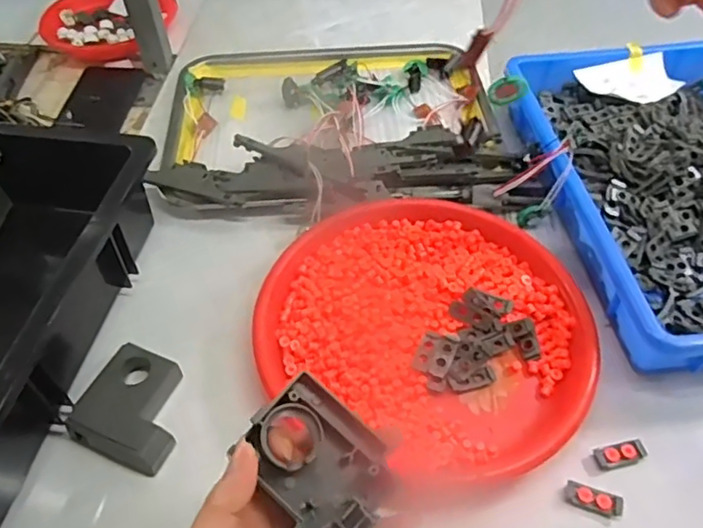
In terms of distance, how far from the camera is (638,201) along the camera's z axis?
54.7 centimetres

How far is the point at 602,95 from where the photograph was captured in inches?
24.65

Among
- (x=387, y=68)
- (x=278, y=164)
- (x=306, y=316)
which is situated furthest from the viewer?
(x=387, y=68)

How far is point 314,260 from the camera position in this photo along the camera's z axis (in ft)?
1.68

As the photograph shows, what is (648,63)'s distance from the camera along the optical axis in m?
0.66

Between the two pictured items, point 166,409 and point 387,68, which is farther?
point 387,68

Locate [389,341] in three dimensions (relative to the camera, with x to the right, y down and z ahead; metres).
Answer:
(0.028, 0.062, 0.466)

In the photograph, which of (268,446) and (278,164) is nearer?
(268,446)

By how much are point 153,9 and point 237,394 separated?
48.9 cm

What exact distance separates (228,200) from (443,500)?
32.3cm

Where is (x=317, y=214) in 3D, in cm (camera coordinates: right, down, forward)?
(-3.5, -4.6, 54.6)

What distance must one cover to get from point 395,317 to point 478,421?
0.10m

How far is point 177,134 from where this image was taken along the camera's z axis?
0.63 m

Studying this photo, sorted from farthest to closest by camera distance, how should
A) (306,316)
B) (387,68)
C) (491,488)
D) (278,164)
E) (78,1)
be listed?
1. (78,1)
2. (387,68)
3. (278,164)
4. (306,316)
5. (491,488)

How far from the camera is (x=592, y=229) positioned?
0.49m

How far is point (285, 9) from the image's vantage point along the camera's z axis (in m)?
0.84

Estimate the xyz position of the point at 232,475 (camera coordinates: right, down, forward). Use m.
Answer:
(-0.056, 0.097, 0.266)

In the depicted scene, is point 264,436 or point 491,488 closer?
point 264,436

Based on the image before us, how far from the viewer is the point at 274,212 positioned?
1.855 feet

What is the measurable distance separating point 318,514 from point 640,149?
1.543 feet

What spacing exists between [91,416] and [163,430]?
57 mm

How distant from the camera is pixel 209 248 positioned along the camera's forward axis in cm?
55.6

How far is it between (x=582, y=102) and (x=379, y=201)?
0.27 m
